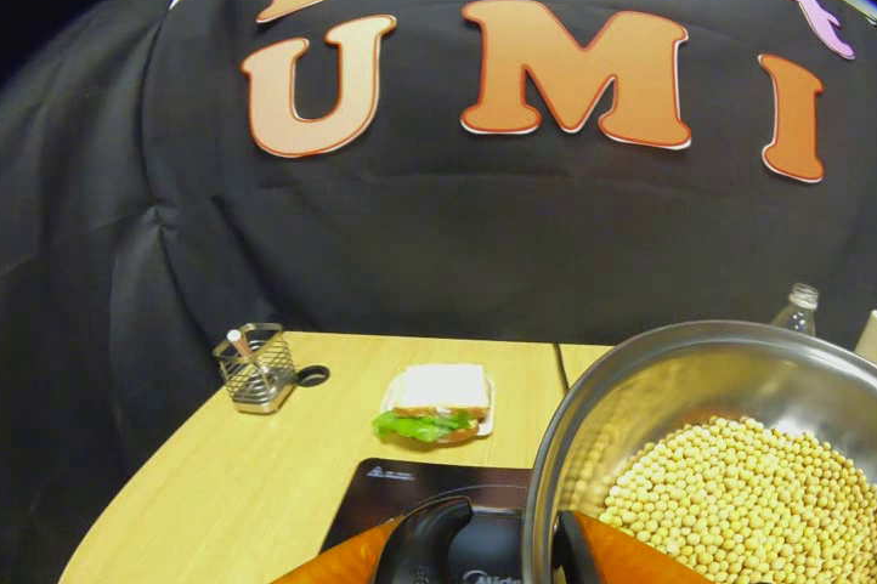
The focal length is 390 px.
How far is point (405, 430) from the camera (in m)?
0.409
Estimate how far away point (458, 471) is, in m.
0.330
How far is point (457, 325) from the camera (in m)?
0.696
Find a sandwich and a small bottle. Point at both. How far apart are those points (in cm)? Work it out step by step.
Sandwich: pixel (436, 412), depth: about 43.1 cm
Small bottle: pixel (798, 318), depth: about 27.2 cm
Offset in the image plane: about 36.7 cm
Depth offset = 43.1 - 27.2 = 15.9 cm
Straight-line distance = sqrt(offset in the image plane^2 + depth offset^2) = sqrt(36.7^2 + 15.9^2) = 40.0 cm
